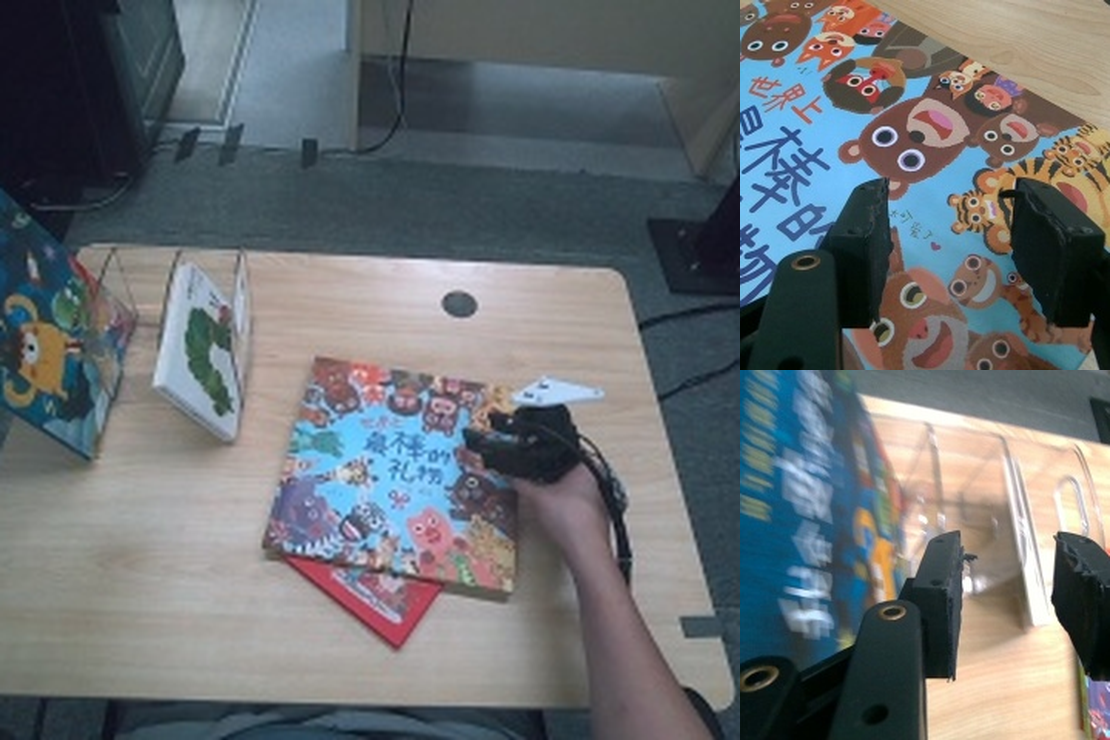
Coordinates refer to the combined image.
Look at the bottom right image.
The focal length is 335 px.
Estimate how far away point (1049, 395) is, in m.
1.674
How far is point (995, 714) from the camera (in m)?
0.380
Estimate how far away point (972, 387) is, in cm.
147.2
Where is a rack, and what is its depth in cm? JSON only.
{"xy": [1019, 502], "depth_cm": 33.1}
